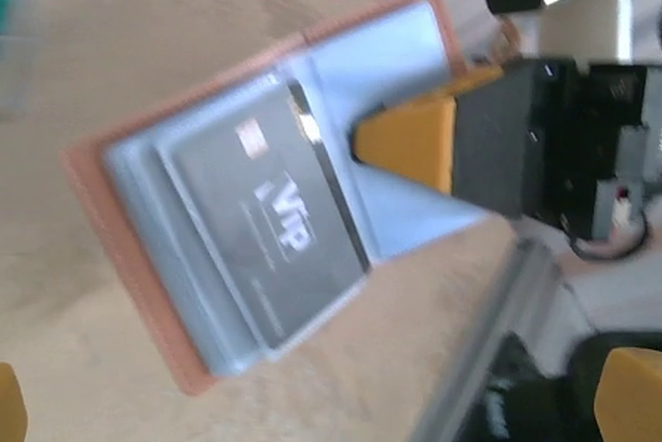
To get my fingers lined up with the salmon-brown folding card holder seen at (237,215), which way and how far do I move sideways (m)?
For the salmon-brown folding card holder seen at (237,215): 0.022 meters left.
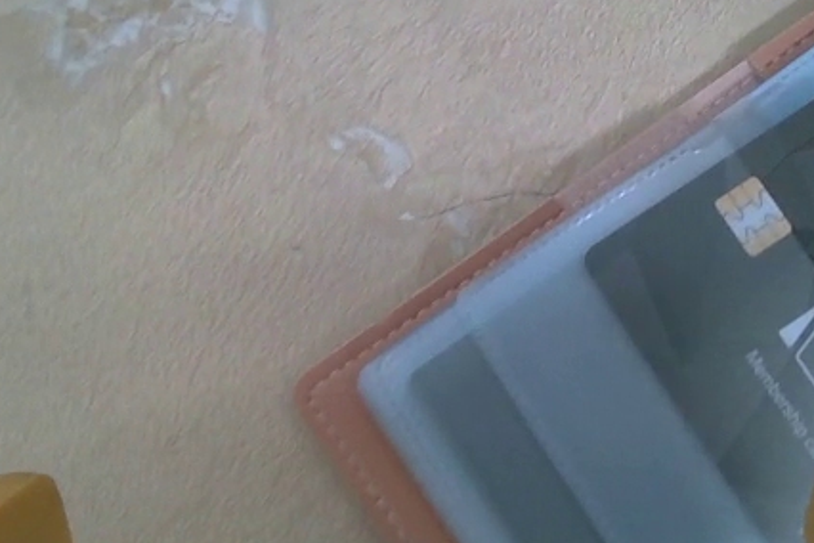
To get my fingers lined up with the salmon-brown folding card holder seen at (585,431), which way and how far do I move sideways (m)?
For the salmon-brown folding card holder seen at (585,431): 0.025 meters right.
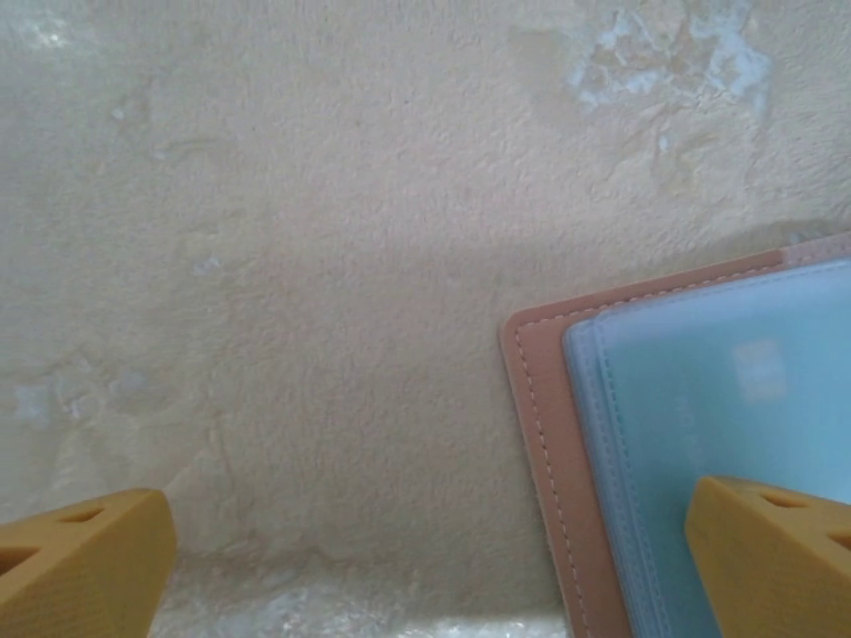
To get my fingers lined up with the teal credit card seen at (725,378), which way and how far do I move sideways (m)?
For the teal credit card seen at (725,378): 0.056 meters right.
